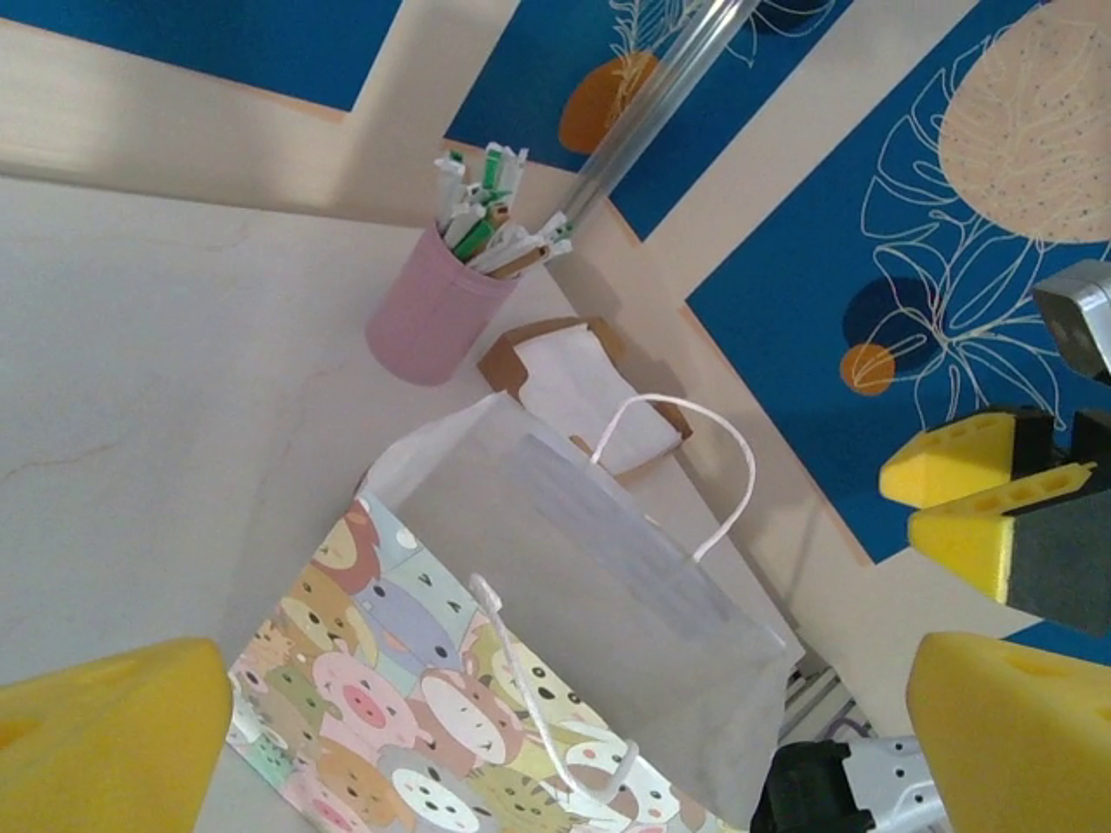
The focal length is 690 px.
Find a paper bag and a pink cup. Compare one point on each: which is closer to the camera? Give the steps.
Paper bag: at (618, 611), depth ≈ 39.4 cm
Pink cup: at (438, 308), depth ≈ 65.3 cm
Compare the depths: 39.4 < 65.3
Closer: paper bag
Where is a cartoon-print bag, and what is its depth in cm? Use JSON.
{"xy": [387, 710], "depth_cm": 31.9}
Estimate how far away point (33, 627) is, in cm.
40.2
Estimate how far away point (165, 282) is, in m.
0.61
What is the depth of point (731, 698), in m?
0.37
